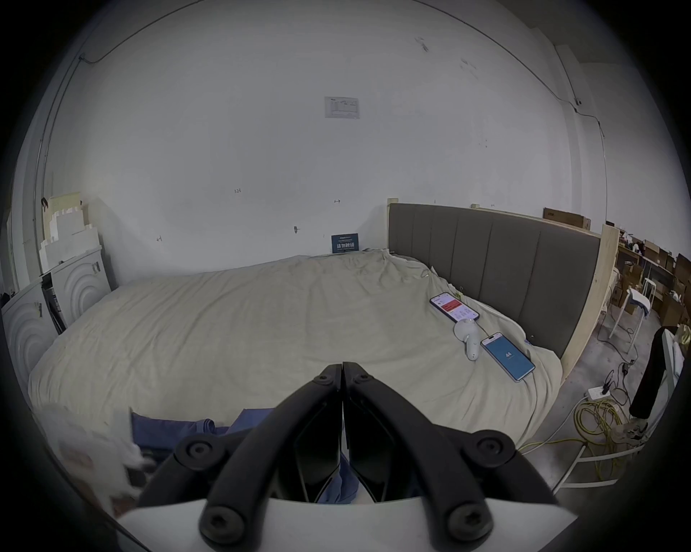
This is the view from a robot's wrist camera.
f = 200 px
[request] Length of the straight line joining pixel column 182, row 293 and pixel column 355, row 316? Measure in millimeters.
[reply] Just about 828 mm.
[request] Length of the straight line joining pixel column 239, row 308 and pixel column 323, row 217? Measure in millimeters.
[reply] Just about 792 mm.
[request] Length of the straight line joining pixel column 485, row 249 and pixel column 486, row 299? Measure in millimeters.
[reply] Just about 153 mm.
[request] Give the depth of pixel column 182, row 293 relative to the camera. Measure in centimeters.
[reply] Maybe 77 cm.
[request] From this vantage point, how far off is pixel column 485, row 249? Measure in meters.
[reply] Its depth is about 0.52 m.
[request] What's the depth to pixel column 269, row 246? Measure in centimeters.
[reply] Somewhere near 121 cm.
